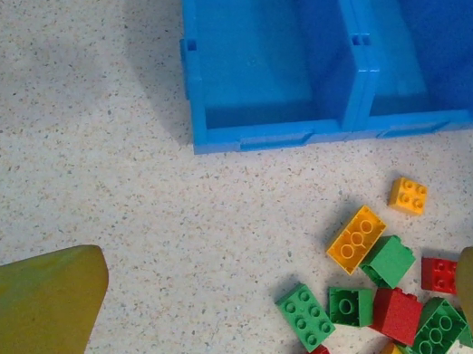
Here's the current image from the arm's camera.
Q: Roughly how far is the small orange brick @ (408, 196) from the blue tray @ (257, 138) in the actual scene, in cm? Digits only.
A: 17.4
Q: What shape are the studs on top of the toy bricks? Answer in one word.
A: Round
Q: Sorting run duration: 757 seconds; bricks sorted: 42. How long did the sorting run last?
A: The sorting run lasted 757 seconds.
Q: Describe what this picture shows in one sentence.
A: Green, red and orange toy bricks lie on a pale speckled surface near open blue bins, with yellowish gripper fingers at the edges.
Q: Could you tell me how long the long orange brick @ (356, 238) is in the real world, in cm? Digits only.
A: 6.4
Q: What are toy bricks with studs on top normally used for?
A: They are normally snapped together to build things.
